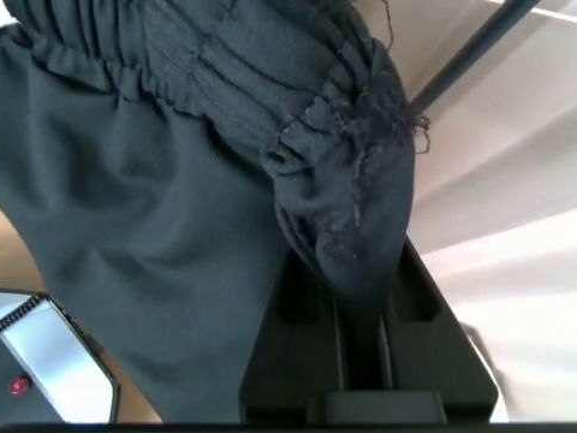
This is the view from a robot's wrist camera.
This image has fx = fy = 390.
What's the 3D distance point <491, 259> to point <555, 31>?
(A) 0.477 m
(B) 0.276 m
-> (A) 0.477 m
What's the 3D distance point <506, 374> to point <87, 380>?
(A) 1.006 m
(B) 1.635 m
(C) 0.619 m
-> (A) 1.006 m
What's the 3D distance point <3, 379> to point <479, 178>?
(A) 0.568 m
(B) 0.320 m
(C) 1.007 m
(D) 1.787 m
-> (C) 1.007 m
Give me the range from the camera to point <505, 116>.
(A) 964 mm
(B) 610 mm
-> (B) 610 mm
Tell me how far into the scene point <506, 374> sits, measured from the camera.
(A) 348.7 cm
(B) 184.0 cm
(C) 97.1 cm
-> (C) 97.1 cm
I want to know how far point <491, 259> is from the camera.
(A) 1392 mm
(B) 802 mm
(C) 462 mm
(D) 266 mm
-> (B) 802 mm
